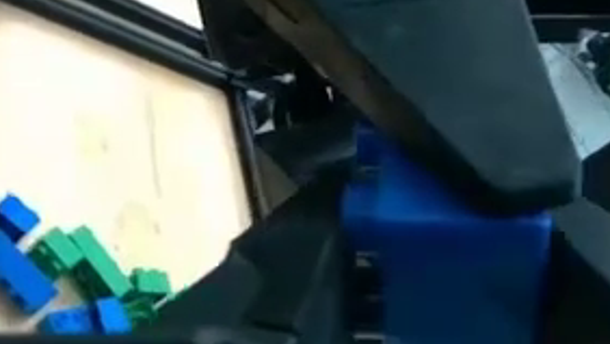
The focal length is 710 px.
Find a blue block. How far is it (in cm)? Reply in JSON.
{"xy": [459, 260], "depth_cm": 8.4}
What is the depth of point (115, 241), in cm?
61.2
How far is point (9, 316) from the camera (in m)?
0.50
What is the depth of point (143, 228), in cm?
64.3
